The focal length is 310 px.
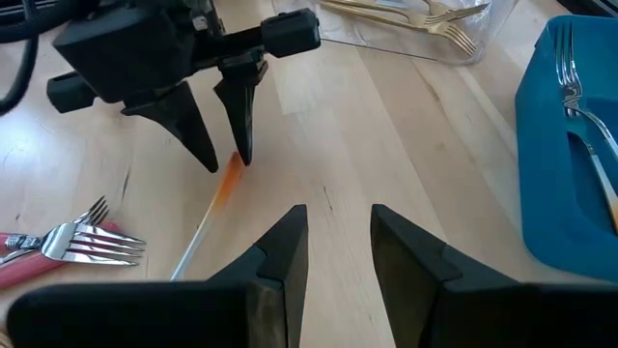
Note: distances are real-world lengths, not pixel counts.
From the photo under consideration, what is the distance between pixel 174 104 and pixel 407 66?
226mm

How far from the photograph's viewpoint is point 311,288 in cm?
20.8

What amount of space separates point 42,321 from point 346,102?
0.920 feet

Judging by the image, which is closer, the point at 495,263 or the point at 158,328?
the point at 158,328

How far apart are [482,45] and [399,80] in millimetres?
100

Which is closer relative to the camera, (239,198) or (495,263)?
(495,263)

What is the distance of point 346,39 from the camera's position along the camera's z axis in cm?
34.4

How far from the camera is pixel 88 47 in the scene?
0.140 m

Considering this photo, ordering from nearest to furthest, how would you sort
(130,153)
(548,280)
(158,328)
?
1. (158,328)
2. (548,280)
3. (130,153)

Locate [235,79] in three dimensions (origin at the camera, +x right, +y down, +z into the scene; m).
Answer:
(-0.047, -0.061, 0.205)

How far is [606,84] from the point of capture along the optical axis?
0.256 m

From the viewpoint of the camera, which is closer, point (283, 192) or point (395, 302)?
point (395, 302)

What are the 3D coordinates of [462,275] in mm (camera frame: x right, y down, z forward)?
(30, 20, 61)

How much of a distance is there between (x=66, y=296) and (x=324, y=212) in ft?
0.677

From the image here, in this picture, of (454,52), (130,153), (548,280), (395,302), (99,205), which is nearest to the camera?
(395,302)

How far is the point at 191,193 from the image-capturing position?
10.03 inches

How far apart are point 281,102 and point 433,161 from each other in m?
0.148

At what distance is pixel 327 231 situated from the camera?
0.229m

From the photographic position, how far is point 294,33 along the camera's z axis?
18.0 cm

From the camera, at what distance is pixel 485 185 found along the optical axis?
238mm

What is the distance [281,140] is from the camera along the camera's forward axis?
27.7 cm

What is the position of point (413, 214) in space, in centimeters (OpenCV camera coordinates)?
(7.8, 3.1, 23.0)

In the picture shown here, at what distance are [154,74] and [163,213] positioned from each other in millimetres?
130
